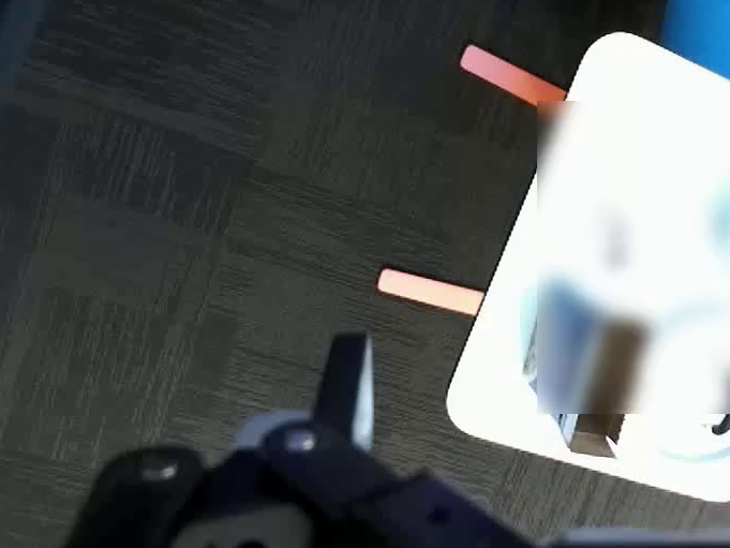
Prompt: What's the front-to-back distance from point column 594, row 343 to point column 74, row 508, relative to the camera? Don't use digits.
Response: Eighty-three centimetres

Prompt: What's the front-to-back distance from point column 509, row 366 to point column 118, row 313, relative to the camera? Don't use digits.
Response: Fifty-nine centimetres

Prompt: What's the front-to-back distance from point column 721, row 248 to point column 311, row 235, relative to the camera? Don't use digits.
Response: Sixty centimetres

